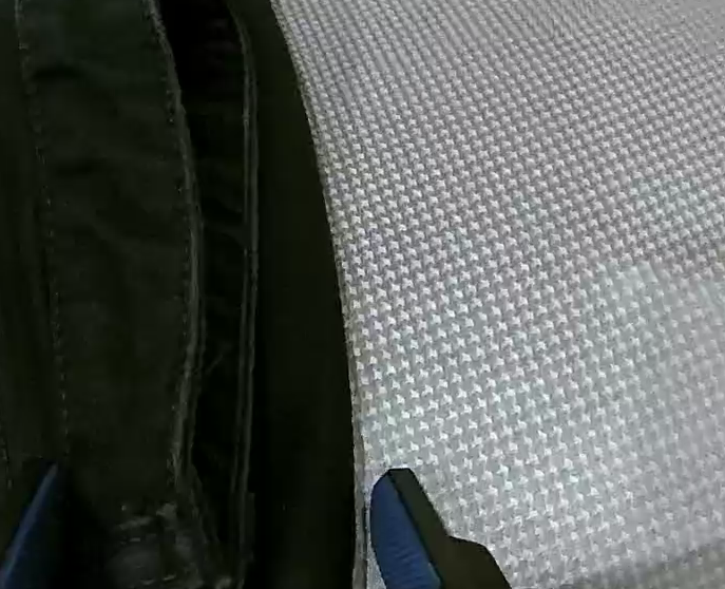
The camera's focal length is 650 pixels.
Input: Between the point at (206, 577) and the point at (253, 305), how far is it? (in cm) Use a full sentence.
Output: The Euclidean distance from the point at (253, 305) to the point at (206, 577) measures 5.3 centimetres.
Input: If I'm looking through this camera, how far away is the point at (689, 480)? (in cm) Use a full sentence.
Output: The range from the camera to the point at (689, 480) is 10.5 centimetres.
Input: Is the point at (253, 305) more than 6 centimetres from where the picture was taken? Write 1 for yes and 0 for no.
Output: 1
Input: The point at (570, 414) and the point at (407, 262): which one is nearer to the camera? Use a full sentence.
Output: Of the point at (570, 414) and the point at (407, 262), the shallower in depth is the point at (570, 414).
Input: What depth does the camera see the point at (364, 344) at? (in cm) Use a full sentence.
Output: From where the picture was taken, the point at (364, 344) is about 13.4 centimetres away.
